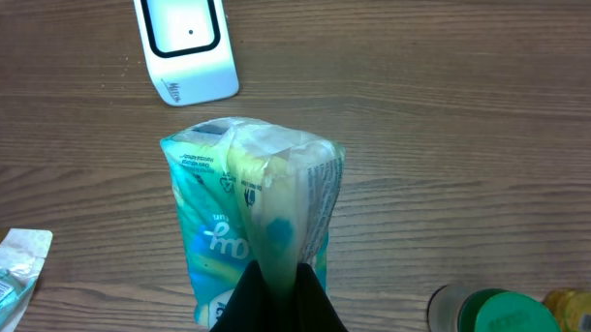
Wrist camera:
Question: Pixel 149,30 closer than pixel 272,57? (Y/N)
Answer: Y

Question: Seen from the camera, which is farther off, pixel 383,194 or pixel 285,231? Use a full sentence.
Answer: Measured from the camera, the farther of pixel 383,194 and pixel 285,231 is pixel 383,194.

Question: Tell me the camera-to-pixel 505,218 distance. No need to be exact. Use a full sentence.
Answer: The camera sees pixel 505,218 at a depth of 340 mm.

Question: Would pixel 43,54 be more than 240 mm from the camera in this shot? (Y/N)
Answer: Y

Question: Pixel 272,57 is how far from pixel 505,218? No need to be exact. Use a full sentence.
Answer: Going straight from pixel 505,218 to pixel 272,57 covers 323 mm.

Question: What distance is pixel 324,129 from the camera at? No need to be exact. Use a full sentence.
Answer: From the viewpoint of this photo, pixel 324,129 is 365 mm away.

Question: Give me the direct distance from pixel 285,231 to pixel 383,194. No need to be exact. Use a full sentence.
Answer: distance from pixel 285,231 to pixel 383,194 is roughly 282 mm

